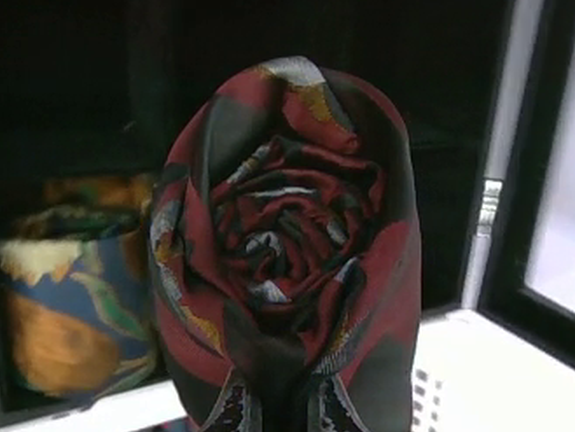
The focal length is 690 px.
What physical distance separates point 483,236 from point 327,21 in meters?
0.13

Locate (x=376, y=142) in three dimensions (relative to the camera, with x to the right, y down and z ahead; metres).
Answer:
(0.019, -0.015, 0.147)

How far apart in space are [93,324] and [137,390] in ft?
0.10

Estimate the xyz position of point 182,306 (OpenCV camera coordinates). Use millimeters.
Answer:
(-21, 18, 134)

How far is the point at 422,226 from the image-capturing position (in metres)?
0.37

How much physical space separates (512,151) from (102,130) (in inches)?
7.61

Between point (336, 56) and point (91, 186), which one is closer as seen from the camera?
point (91, 186)

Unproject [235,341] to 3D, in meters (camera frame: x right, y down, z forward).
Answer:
(-0.010, 0.024, 0.130)

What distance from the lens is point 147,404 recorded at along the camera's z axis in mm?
251

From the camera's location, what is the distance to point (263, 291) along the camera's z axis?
13.6 cm

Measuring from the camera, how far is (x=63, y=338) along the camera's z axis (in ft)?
0.83

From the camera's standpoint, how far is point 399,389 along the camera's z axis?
152mm

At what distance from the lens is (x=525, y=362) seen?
355mm

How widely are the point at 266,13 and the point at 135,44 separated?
58 millimetres

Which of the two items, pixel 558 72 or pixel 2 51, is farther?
pixel 558 72

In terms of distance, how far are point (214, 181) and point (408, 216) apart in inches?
1.61

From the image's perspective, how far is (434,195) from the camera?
365mm

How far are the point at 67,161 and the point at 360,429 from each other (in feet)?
0.67

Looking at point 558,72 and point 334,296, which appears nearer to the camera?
point 334,296

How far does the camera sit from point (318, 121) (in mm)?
151

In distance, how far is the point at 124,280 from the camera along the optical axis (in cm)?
25.9

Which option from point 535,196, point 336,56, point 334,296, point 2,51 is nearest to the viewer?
point 334,296

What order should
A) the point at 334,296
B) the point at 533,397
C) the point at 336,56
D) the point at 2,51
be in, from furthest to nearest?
the point at 533,397
the point at 336,56
the point at 2,51
the point at 334,296
